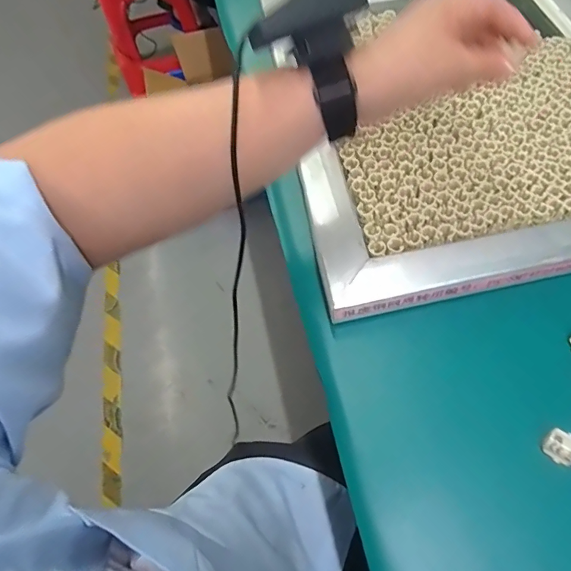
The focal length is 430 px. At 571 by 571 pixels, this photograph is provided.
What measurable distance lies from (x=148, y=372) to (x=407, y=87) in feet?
3.75

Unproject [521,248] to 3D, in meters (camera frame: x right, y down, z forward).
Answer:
(0.188, -0.029, 0.318)

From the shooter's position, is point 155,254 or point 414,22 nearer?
point 414,22

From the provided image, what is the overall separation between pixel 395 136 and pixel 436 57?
132 mm

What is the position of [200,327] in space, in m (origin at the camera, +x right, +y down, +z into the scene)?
(-0.234, 0.122, 1.310)

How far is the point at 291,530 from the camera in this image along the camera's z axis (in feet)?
1.51

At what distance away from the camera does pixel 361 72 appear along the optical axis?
0.887 ft

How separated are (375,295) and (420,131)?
0.19m

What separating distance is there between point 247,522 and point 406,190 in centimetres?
36.4

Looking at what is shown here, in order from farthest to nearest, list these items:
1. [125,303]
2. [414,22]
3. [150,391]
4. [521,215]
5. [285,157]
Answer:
1. [125,303]
2. [150,391]
3. [521,215]
4. [285,157]
5. [414,22]

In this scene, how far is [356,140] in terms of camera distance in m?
0.41

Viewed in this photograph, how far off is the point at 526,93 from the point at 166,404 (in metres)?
1.07

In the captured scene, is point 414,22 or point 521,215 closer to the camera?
point 414,22

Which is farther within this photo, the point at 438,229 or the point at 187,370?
the point at 187,370

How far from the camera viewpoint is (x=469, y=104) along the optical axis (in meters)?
0.41

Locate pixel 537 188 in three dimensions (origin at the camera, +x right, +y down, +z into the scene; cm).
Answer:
(22.2, -8.5, 35.0)

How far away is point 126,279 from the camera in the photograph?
1.47 meters

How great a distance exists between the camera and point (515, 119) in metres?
0.40

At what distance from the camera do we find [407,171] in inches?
15.03

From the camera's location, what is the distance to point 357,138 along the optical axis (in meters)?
0.41

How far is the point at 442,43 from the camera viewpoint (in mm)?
269

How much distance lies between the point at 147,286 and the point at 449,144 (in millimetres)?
1203

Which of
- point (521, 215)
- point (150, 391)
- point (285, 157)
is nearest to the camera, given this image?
point (285, 157)
